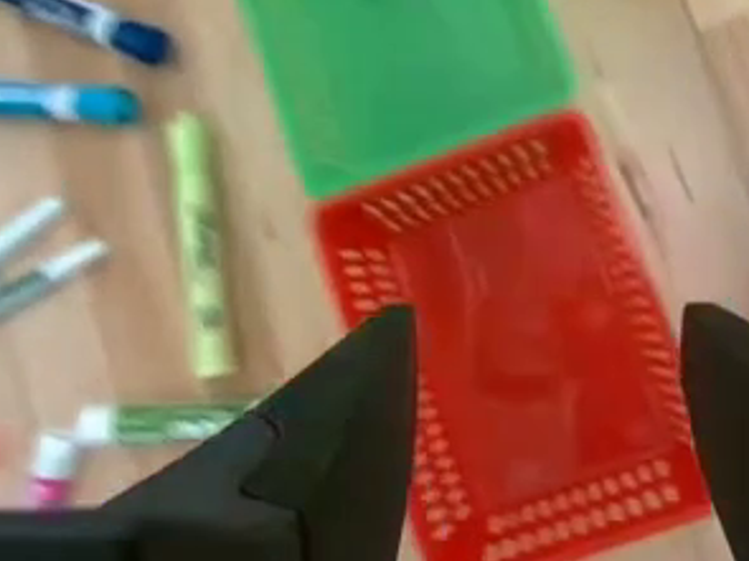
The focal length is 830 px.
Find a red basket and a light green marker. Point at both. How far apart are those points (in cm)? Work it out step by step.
Red basket: at (486, 239), depth ≈ 36.2 cm
Light green marker: at (189, 135), depth ≈ 37.6 cm
Difference in the image plane ≈ 14.3 cm
Depth difference = 37.6 - 36.2 = 1.4 cm
Distance = √(difference in the image plane² + depth difference²) = √(14.3² + 1.4²) = 14.4 cm
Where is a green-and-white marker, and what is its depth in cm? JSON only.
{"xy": [36, 285], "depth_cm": 38.9}
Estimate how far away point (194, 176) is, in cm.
37.3
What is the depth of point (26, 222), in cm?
39.3
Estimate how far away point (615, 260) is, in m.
0.342
